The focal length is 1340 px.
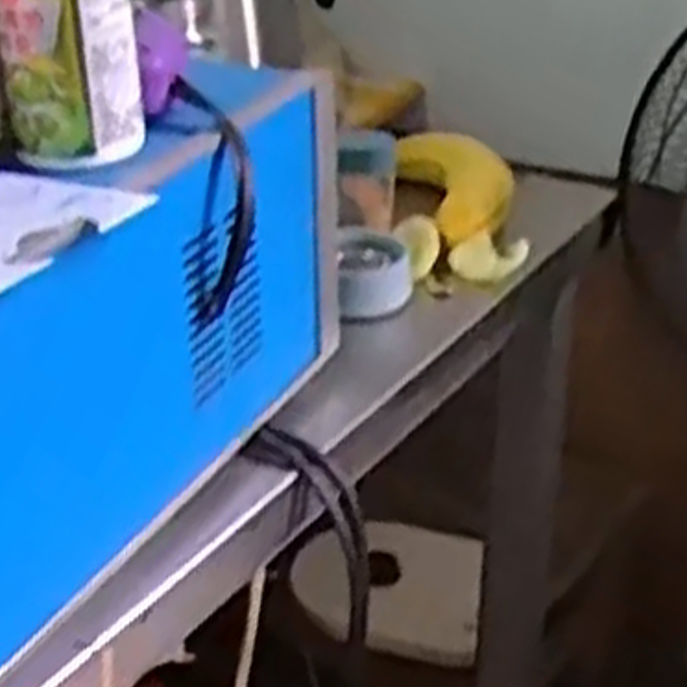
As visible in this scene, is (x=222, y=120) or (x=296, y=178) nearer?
(x=222, y=120)

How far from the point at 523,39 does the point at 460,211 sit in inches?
27.75

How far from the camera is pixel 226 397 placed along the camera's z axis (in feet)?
1.865

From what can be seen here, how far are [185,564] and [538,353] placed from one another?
1.459 feet

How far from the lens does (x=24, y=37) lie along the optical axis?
487 mm

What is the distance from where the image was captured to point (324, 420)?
26.62 inches

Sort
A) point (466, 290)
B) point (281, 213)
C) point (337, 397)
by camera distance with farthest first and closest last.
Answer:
1. point (466, 290)
2. point (337, 397)
3. point (281, 213)

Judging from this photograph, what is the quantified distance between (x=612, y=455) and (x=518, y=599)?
31.9 cm

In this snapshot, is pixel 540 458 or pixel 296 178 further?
pixel 540 458

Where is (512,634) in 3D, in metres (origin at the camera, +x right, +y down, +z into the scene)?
(0.139, 0.239, 1.098)

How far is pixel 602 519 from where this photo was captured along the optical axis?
1358 mm

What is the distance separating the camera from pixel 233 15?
856 millimetres

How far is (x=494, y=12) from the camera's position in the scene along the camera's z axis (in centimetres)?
143.1

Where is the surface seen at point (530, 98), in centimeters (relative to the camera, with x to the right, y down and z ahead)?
(20.6, -27.0, 151.1)

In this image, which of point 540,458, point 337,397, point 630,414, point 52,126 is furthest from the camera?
point 630,414

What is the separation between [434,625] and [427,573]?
0.129 meters

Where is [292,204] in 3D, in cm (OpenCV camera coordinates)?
(-2.3, -6.2, 60.2)

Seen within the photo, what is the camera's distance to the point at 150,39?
1.773 ft

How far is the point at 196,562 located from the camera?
0.531 m

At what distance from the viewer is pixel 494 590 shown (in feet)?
3.455

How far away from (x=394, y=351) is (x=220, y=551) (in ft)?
0.693

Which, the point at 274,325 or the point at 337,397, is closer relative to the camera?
the point at 274,325

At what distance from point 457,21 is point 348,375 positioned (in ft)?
2.663
